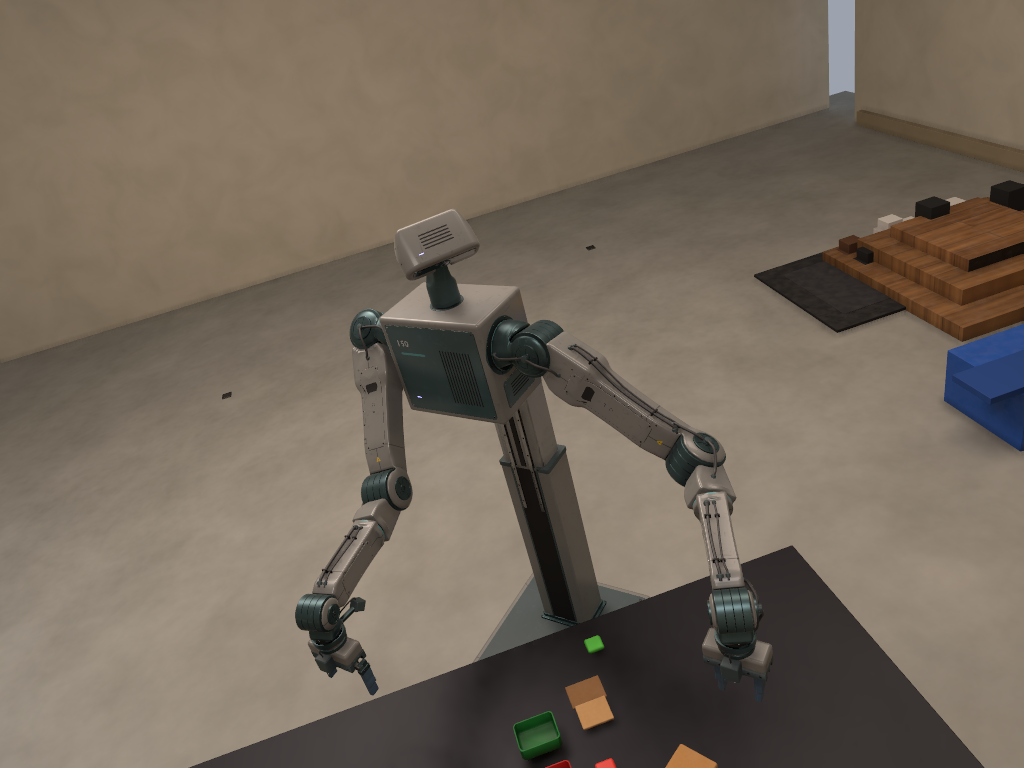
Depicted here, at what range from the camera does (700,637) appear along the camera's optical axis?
1.777 m

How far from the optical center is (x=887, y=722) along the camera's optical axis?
4.971 feet

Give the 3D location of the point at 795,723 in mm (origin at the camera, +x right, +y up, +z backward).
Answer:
(568, -681, -1555)

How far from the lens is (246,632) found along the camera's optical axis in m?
3.175

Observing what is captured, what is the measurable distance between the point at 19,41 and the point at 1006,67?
674.7cm

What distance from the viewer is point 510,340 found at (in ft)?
5.562

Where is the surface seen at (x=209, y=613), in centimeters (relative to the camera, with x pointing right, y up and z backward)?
(-129.5, -98.3, -332.2)

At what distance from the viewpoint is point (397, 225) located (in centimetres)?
676.6

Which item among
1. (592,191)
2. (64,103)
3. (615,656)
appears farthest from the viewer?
(592,191)

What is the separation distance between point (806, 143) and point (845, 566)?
15.855 feet

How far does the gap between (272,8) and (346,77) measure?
699 mm

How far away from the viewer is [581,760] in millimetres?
1591

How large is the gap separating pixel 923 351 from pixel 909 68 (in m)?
3.306

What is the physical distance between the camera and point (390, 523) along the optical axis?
1762 millimetres

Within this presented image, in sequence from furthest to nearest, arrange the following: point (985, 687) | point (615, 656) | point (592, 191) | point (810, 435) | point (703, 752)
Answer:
point (592, 191)
point (810, 435)
point (985, 687)
point (615, 656)
point (703, 752)

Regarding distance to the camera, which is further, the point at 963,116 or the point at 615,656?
the point at 963,116

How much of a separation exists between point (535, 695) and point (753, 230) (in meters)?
4.317

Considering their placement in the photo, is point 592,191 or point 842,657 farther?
point 592,191

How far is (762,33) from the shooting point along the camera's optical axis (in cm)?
676.7

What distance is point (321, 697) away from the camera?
110.65 inches

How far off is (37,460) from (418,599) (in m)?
3.163

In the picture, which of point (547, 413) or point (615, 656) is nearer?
point (615, 656)

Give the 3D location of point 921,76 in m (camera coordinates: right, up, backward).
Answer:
(3.078, 2.311, -5.831)
